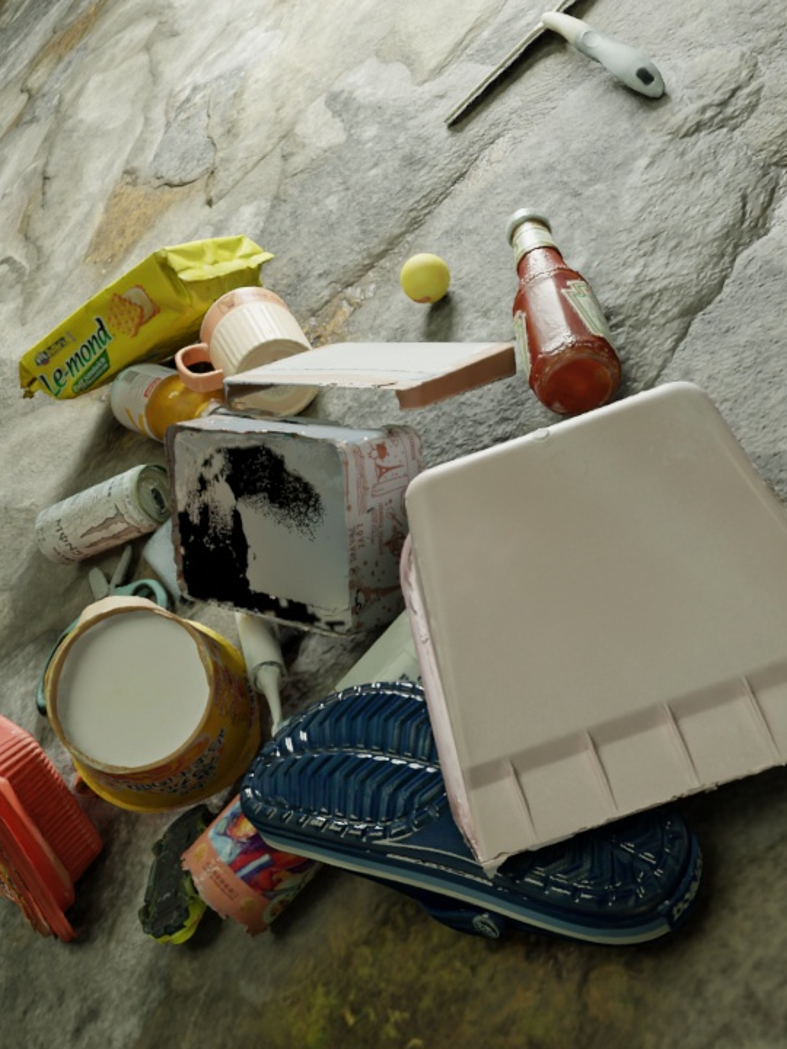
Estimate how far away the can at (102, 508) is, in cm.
121.1
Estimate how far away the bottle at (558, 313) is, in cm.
93.5
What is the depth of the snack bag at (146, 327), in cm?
131.3
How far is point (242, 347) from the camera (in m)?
1.112
